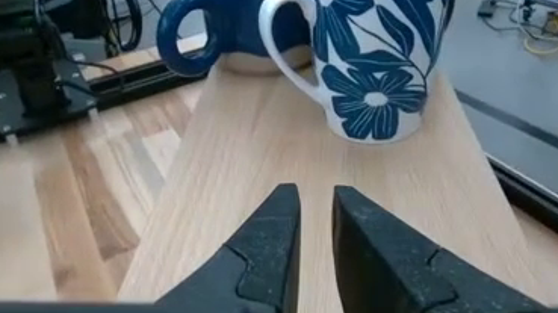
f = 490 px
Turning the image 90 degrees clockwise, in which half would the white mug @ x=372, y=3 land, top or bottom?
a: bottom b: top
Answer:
a: bottom
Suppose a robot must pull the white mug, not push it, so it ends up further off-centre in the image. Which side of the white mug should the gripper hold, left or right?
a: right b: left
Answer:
a: right
